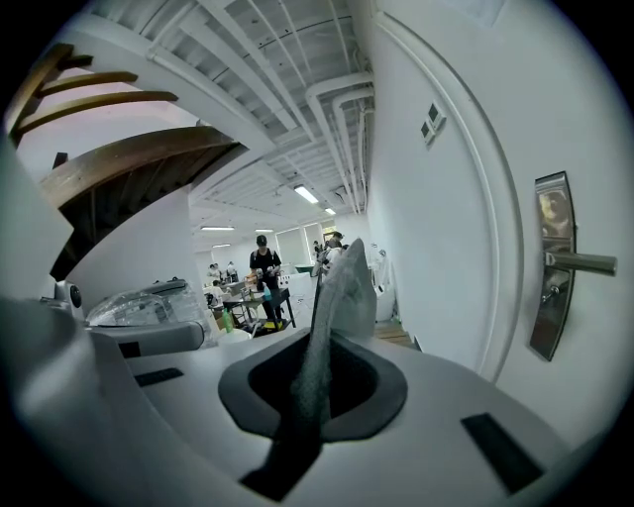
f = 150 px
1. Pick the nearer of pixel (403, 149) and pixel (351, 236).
The nearer one is pixel (403, 149).
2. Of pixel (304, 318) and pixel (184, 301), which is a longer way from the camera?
Pixel (304, 318) is further.
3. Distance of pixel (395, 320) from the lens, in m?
Close to 2.00 meters.
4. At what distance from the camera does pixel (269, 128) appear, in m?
Close to 1.38 meters.
